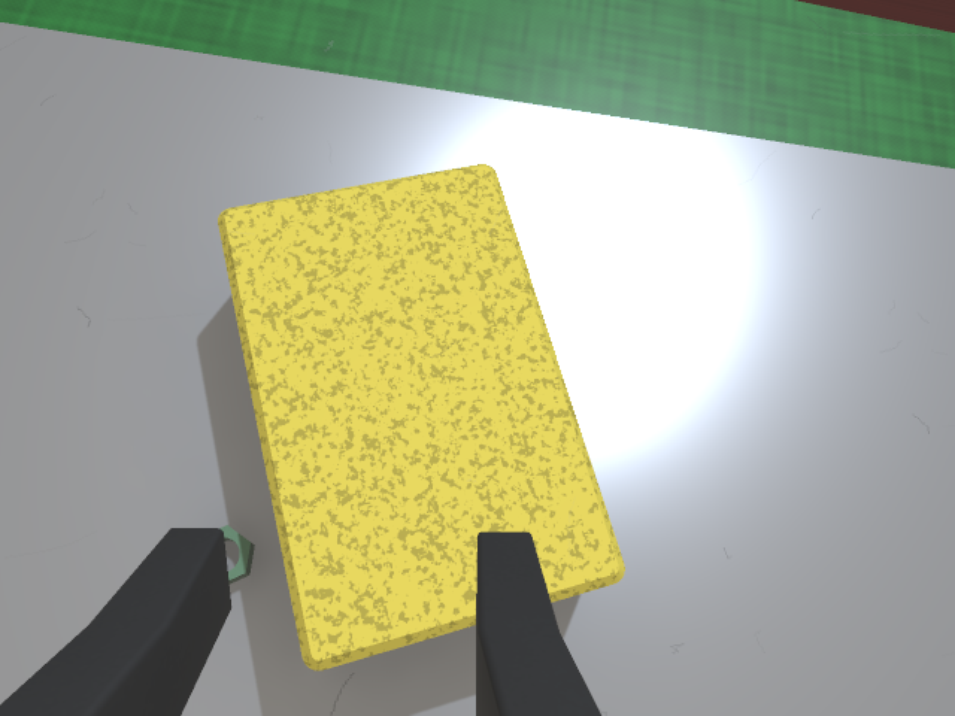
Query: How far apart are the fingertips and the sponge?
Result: 0.063 metres
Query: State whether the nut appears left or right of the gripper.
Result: left
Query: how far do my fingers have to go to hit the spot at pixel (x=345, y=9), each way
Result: left: 0.025 metres, then up: 0.093 metres, then forward: 0.186 metres
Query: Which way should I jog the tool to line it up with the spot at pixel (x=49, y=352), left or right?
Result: left
